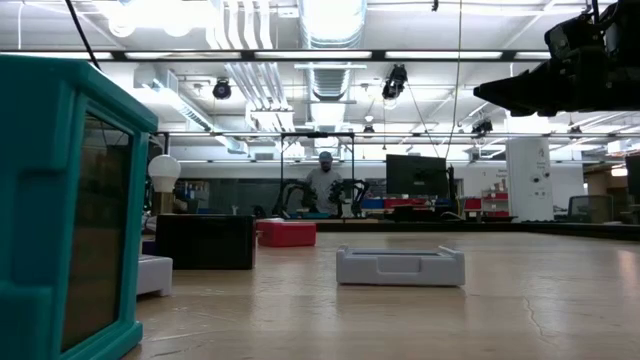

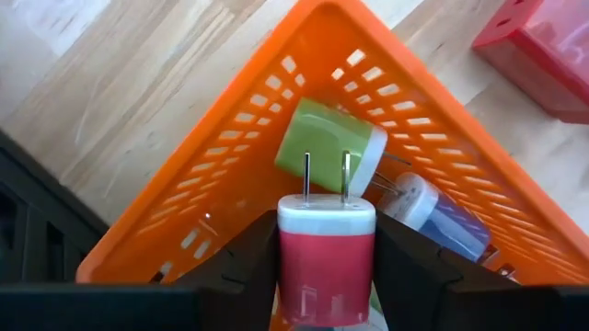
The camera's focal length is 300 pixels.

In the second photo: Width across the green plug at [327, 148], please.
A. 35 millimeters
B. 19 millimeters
A
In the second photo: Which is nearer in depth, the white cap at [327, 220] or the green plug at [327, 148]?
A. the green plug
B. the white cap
B
